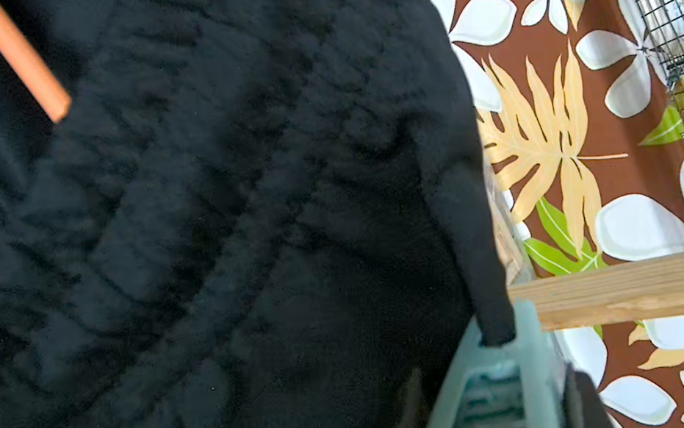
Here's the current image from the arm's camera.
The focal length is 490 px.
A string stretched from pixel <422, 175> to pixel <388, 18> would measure 0.029 m.
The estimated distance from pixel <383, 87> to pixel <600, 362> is 0.674 m.
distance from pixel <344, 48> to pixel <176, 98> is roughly 0.028 m
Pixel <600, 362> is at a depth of 0.637 m.
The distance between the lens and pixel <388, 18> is 0.089 m.
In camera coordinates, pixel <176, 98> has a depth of 0.088 m.
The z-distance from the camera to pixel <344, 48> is 0.089 m.
